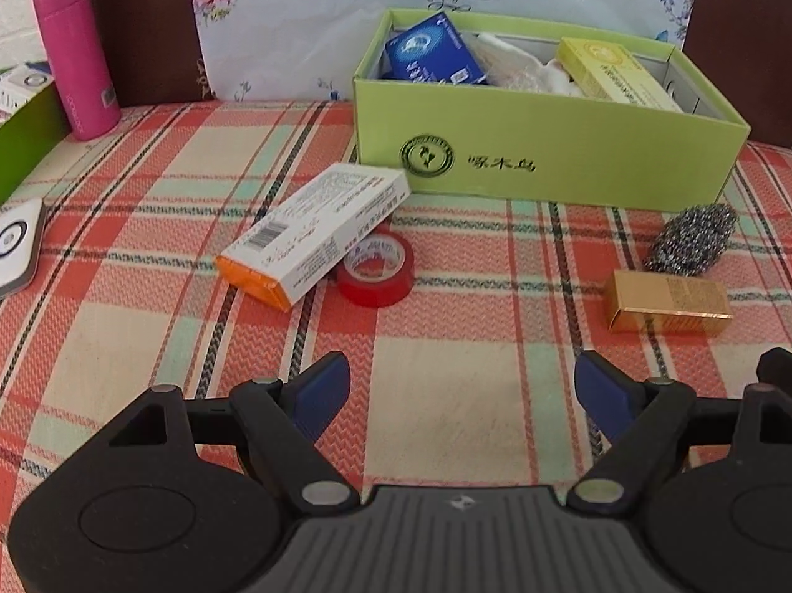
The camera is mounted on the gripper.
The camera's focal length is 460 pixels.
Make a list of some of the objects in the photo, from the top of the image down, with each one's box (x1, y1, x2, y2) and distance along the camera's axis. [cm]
1. green storage box: [354, 9, 750, 212]; 29.6 cm
2. blue box: [385, 12, 485, 85]; 31.2 cm
3. white plastic bag: [461, 33, 581, 96]; 33.8 cm
4. yellow box: [556, 37, 682, 112]; 33.3 cm
5. white orange medicine box: [216, 163, 410, 311]; 23.5 cm
6. red tape roll: [336, 229, 414, 308]; 26.3 cm
7. gold box: [604, 270, 732, 334]; 24.9 cm

